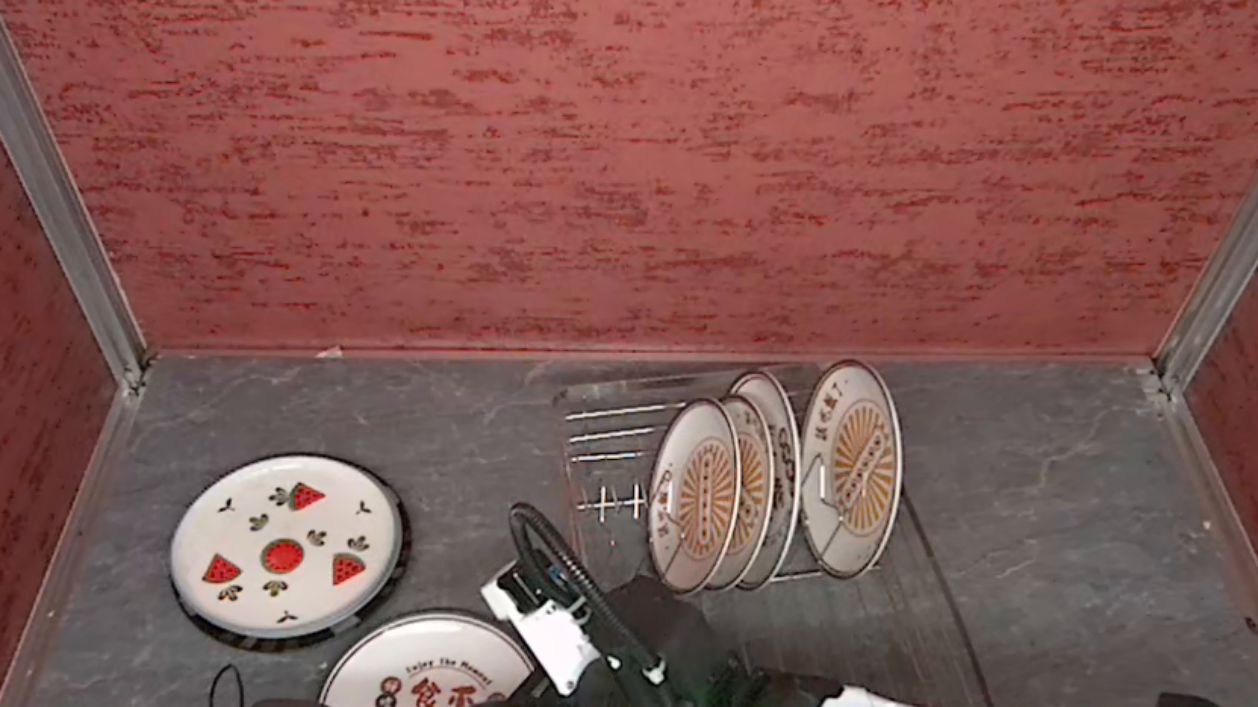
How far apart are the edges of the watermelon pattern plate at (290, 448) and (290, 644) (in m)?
0.213
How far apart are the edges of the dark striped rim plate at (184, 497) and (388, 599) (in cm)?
23.1
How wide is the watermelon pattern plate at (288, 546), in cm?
22.1
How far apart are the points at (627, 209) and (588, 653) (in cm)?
53.9
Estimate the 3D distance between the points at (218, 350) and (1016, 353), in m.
0.935
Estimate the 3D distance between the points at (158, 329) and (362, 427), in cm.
29.2
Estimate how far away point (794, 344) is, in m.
1.286
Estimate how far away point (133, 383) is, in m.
1.273
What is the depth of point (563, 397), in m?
1.061
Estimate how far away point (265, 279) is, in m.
1.208
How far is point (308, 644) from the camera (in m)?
0.978
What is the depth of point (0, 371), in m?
1.024
